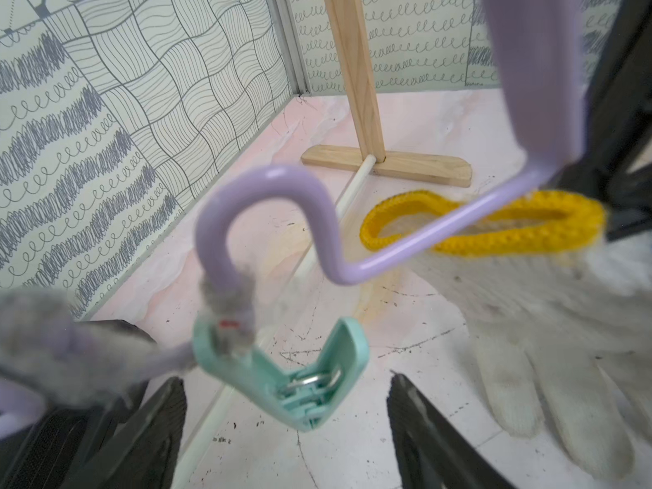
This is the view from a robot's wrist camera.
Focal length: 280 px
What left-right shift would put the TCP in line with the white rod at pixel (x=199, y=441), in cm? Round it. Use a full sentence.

The lateral move that lines the hand up with the white rod at pixel (x=199, y=441) is 7 cm left.

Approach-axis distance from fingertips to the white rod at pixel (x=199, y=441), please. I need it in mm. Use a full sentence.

Along where the gripper points, the separation between its tips and the white rod at pixel (x=199, y=441) is 59 mm.

